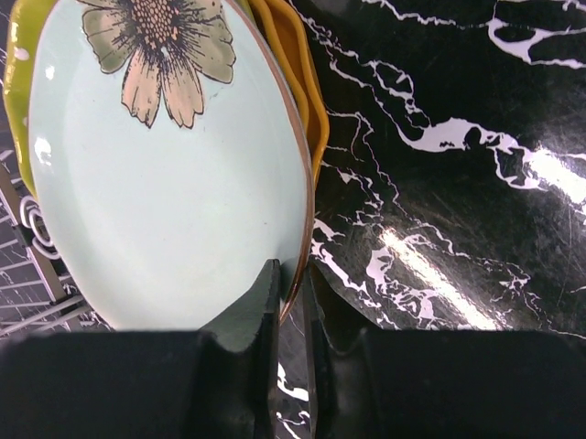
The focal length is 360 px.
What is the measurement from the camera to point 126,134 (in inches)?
7.55

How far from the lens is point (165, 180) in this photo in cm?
18.8

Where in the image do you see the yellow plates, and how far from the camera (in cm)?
[296,82], 16.1 cm

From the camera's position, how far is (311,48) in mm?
189

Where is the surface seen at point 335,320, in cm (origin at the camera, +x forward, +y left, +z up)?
(8.5, -0.9, -2.3)

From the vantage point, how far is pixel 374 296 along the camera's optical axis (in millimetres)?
221

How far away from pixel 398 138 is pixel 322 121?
0.041m

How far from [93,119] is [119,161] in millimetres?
27

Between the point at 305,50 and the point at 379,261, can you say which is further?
the point at 379,261

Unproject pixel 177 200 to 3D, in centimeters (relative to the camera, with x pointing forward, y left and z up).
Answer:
(18.7, 6.2, 1.2)

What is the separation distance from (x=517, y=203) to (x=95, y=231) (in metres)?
0.233

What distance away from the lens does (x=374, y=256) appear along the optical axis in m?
0.211

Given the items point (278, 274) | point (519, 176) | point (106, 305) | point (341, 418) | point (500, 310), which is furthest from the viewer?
point (106, 305)

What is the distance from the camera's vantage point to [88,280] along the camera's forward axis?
21.6cm

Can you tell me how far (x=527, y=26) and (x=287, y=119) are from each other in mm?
104

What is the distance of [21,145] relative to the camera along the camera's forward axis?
225mm

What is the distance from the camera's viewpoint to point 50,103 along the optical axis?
8.05 inches

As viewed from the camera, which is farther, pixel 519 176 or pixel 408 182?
pixel 408 182
